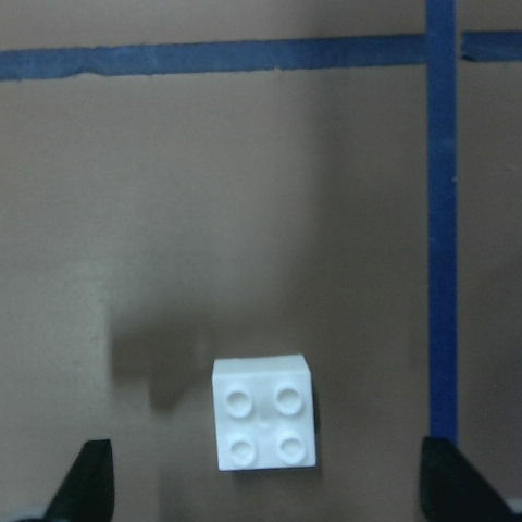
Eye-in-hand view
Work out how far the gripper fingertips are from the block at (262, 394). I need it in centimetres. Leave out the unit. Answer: 1.7
